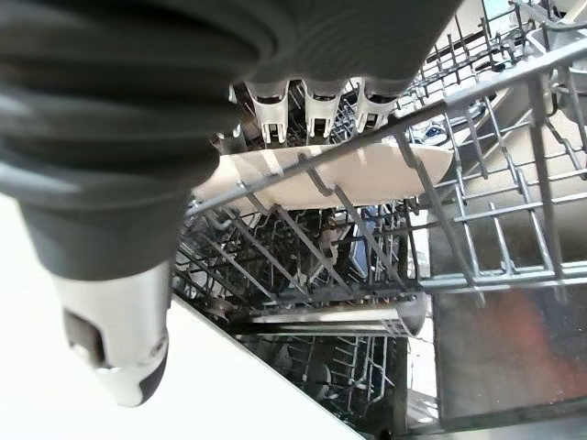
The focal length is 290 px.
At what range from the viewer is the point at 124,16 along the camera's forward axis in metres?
0.04

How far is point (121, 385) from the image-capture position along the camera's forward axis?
0.09 metres

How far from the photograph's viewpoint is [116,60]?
0.04m

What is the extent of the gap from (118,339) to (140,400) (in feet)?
0.12

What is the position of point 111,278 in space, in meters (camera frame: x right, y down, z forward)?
(-0.037, 0.010, 0.065)

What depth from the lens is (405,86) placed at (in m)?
0.09

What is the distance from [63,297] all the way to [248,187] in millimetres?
88

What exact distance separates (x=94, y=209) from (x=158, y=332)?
1.82 inches

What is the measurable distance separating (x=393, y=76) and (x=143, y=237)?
7.4cm

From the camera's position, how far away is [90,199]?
0.166 ft

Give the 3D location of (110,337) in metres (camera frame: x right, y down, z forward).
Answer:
(-0.045, 0.027, 0.077)

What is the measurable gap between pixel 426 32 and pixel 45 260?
0.10 meters

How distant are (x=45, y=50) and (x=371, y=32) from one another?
58 mm

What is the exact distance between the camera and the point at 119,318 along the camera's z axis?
0.07m

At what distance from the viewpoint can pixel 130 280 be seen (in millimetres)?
67

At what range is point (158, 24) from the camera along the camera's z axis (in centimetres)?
4.2

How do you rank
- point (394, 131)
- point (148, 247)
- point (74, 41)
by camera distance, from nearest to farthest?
1. point (74, 41)
2. point (148, 247)
3. point (394, 131)

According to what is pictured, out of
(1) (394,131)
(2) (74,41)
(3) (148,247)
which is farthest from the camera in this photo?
(1) (394,131)

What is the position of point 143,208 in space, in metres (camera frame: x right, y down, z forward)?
(-0.027, -0.005, 0.057)

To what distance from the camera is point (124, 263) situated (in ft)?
0.21

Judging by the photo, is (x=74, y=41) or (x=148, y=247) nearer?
(x=74, y=41)

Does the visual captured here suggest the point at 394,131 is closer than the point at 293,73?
No

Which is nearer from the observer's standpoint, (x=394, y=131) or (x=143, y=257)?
(x=143, y=257)
